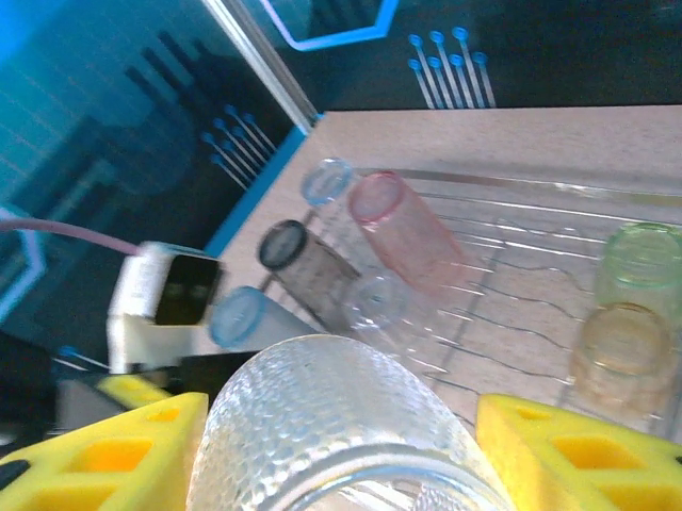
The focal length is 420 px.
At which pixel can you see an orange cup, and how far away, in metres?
(623, 357), 0.278 metres

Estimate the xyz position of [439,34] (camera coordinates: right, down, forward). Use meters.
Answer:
(0.136, -0.315, 0.579)

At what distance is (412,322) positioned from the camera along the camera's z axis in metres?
0.389

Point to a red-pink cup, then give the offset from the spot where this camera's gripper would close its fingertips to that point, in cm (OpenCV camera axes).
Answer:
(404, 228), offset (5.5, -6.3, 29.0)

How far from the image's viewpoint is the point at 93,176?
66.8cm

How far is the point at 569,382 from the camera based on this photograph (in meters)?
0.379

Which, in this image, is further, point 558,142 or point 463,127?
point 463,127

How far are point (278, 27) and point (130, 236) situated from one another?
1.508 feet

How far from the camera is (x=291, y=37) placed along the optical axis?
0.750 meters

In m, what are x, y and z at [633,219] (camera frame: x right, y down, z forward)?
(0.303, -0.042, 0.431)

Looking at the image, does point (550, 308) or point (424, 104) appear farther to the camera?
point (424, 104)

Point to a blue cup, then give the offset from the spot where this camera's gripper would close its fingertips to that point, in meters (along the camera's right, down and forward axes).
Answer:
(246, 315), offset (-0.093, 0.019, 0.306)

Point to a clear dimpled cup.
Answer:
[331, 427]

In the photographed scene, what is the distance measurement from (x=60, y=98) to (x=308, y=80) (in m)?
0.430

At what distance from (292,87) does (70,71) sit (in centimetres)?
39.5

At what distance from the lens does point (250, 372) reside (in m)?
0.099

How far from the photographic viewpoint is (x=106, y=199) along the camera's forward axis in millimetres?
689

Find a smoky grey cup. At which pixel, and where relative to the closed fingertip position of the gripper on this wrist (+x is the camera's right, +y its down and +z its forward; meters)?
(296,259), offset (-0.047, -0.035, 0.324)

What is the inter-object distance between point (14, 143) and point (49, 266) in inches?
7.42

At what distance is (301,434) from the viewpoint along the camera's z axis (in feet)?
0.231

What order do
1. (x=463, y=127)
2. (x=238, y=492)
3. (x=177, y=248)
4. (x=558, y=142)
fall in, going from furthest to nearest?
1. (x=463, y=127)
2. (x=558, y=142)
3. (x=177, y=248)
4. (x=238, y=492)

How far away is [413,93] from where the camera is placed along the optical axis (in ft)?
2.289

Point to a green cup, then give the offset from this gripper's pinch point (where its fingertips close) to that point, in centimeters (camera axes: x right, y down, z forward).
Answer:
[642,261], offset (21.9, -3.3, 21.1)
